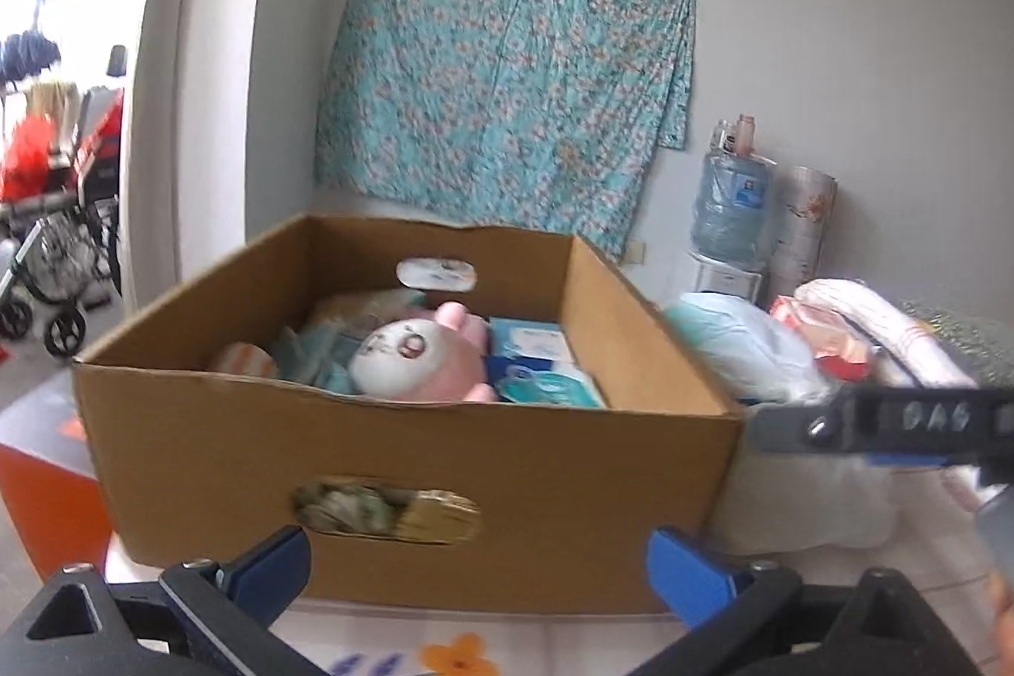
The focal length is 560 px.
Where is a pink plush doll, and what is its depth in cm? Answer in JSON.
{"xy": [414, 361], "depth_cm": 34.5}
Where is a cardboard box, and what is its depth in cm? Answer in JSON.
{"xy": [200, 458], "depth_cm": 20.7}
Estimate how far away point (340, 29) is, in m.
1.685
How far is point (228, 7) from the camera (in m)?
1.329
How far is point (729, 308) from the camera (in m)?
0.396
